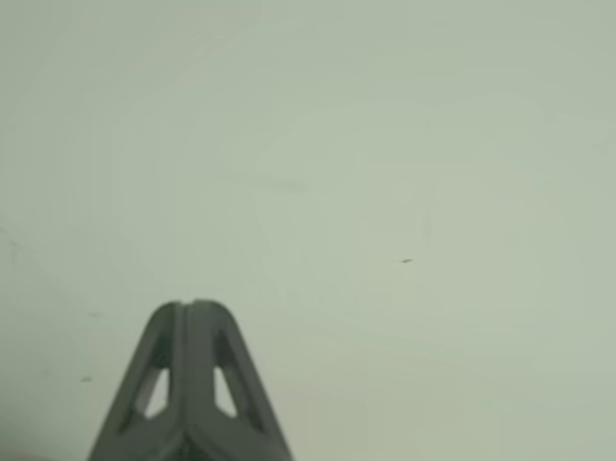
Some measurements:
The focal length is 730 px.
Prompt: I'd like to know the distance between the surface at (x=466, y=18) and the surface at (x=73, y=6). A rough figure will do.
Response: 0.30m

Prompt: does the surface at (x=318, y=257) sit further than 2m away from the lens
Response: nope

Prompt: What's the length of the vector from the surface at (x=76, y=137) to the surface at (x=318, y=257)? A rough figure will do.
Response: 0.24m

Prompt: Which of the two, the surface at (x=279, y=274) or the surface at (x=73, y=6), is further from the camera?
Response: The farther one is the surface at (x=279, y=274).

Prompt: Estimate the real-world distance between the surface at (x=159, y=111) and the surface at (x=279, y=274). A rough figure will do.
Response: ~0.19m

